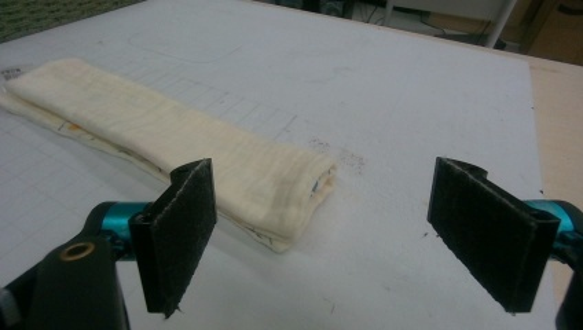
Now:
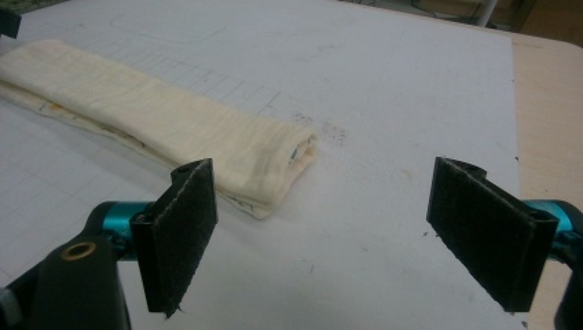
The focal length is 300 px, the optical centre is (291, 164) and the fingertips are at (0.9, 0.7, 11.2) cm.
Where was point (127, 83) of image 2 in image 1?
[145, 104]
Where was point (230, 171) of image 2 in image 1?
[249, 202]
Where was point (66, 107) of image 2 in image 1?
[85, 128]
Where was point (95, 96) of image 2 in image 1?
[114, 119]
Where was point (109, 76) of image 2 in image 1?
[127, 97]
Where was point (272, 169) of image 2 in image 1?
[294, 203]
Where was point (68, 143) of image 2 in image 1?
[85, 165]
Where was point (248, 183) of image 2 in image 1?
[268, 216]
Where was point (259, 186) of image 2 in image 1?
[279, 220]
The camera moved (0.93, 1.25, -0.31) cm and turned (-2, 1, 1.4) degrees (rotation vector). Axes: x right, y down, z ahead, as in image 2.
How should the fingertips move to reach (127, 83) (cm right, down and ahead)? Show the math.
Same point in image 1: (145, 104)
Lens distortion: small, but the point shifts too little to triangulate reliably
Estimated depth ≈ 24.9 cm
Right of the camera = (x − centre x) × depth ÷ focal length = (127 − 291) × 24.9 ÷ 300 = -13.6 cm
Down from the camera = (y − centre y) × depth ÷ focal length = (83 − 164) × 24.9 ÷ 300 = -6.7 cm
From the fingertips = (right, down, depth) − fingertips = (-13.6, -6.7, 24.9) − (0.9, 0.7, 11.2) = (-14.5, -7.4, 13.7) cm
If I closed now, would that point be between the fingertips? no
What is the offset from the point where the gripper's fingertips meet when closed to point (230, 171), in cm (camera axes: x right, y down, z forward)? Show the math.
Same point in image 1: (249, 202)
Lens distortion: small
With the camera's turn undone = (249, 202) rotated by (2, -1, -1.4) degrees = (245, 193)
Shift in y = 193 − 171 = 22 px
Pixels from centre = 193 − 164 = 29 px
Depth = (focal length × move down − pixels from centre × move ahead) ÷ shift = (300 × 1.25 − 29 × (-0.31)) ÷ 22 = (375 − (-8.99)) ÷ 22 = 383.99 ÷ 22 = 17.5 cm
Right of the camera = (x − centre x) × depth ÷ focal length = (230 − 291) × 17.5 ÷ 300 = -3.6 cm
Down from the camera = (y − centre y) × depth ÷ focal length = (171 − 164) × 17.5 ÷ 300 = 0.4 cm
From the fingertips = (right, down, depth) − fingertips = (-3.6, 0.4, 17.5) − (0.9, 0.7, 11.2) = (-4.5, -0.3, 6.3) cm
If I closed now, would that point be between the fingertips? no
